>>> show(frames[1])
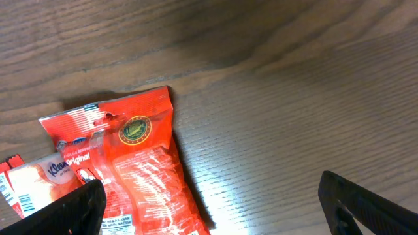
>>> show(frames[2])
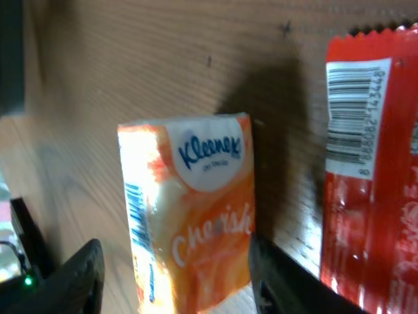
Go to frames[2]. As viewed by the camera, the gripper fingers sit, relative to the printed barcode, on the left.
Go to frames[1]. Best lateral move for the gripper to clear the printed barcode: right.
